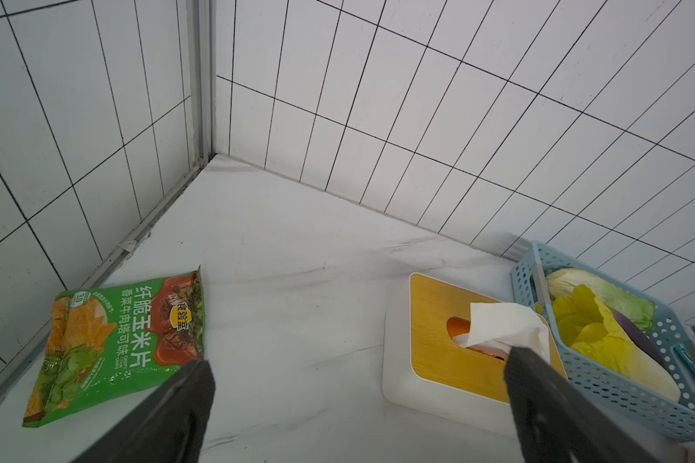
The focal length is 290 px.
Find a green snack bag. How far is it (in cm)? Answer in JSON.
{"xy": [125, 335], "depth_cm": 30.2}
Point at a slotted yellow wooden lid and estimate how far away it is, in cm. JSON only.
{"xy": [448, 363], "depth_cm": 32.6}
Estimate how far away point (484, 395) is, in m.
0.314
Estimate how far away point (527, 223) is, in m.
0.602
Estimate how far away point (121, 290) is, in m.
0.335
